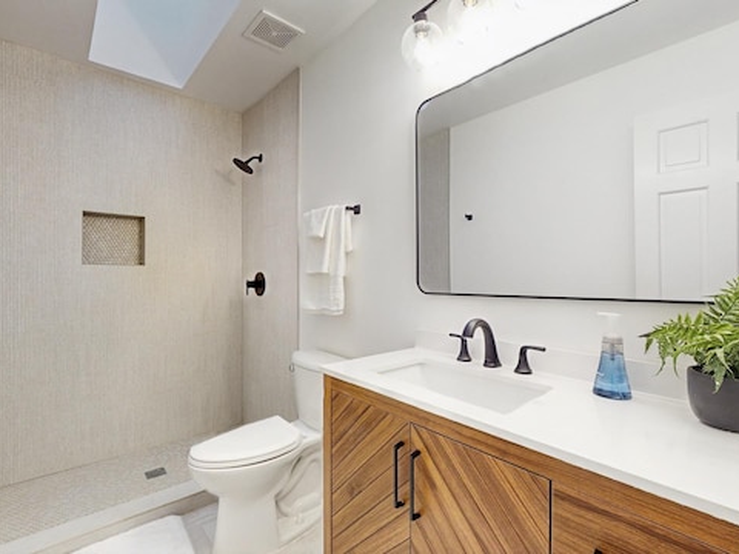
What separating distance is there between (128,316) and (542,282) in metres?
2.24

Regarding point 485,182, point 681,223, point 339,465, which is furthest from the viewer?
point 485,182

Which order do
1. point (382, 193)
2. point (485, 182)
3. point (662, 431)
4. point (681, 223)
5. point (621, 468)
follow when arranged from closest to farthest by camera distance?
point (621, 468) → point (662, 431) → point (681, 223) → point (485, 182) → point (382, 193)

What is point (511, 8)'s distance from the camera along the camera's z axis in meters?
1.16

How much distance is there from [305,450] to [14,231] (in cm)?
183

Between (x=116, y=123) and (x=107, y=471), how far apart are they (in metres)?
1.95

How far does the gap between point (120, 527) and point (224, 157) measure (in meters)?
2.13

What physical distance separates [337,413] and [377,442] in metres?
0.18

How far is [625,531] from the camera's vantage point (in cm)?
52

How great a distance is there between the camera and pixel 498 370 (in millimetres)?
1105

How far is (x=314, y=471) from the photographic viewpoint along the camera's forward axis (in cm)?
164

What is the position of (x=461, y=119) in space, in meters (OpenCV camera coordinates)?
(0.33, -0.57, 1.31)

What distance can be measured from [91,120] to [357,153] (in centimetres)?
158

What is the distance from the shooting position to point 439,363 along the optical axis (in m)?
1.20

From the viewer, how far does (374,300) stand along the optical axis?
1617 millimetres

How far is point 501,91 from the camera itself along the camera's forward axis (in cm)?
120

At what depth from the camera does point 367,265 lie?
5.45ft

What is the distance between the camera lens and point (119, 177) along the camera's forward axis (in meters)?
2.11

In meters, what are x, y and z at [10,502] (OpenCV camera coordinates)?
(-1.68, 1.06, 1.68)

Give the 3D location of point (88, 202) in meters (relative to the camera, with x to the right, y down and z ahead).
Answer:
(-1.58, -0.42, 2.02)

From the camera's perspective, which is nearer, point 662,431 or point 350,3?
point 662,431

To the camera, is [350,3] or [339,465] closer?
[339,465]

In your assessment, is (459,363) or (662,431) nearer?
(662,431)
